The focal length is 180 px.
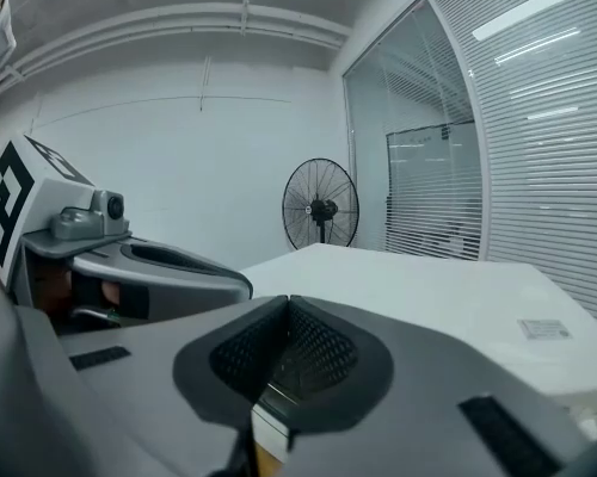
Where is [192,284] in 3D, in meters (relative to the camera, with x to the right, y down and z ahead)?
(-0.054, 0.025, 0.084)

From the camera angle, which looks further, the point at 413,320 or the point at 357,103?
the point at 357,103

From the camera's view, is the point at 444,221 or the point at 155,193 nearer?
the point at 444,221

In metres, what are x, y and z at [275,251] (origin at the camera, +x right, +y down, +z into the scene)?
(-0.226, 0.125, 1.752)

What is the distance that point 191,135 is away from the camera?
1.332 metres

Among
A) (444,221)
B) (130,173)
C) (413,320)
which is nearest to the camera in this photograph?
(413,320)

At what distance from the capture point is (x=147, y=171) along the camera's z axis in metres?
1.278

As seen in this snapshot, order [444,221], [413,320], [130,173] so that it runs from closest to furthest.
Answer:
[413,320] < [444,221] < [130,173]

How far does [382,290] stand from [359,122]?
1682mm

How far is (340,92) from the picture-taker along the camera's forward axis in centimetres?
140.5

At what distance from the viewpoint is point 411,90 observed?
0.796 m

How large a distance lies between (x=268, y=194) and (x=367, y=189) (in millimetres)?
916

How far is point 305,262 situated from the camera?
289 millimetres

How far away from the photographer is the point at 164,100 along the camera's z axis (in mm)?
1163

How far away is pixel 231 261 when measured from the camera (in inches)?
65.01

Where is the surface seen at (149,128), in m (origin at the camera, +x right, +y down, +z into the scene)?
(-1.424, -0.995, 1.190)

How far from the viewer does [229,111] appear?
4.536ft

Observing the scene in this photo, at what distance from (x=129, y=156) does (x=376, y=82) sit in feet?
7.588

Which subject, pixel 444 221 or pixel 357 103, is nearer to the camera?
pixel 444 221

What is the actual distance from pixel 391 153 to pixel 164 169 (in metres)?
1.935

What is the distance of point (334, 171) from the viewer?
134.3 cm

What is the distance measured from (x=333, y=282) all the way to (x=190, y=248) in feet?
5.481

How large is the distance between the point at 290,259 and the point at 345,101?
70.32 inches
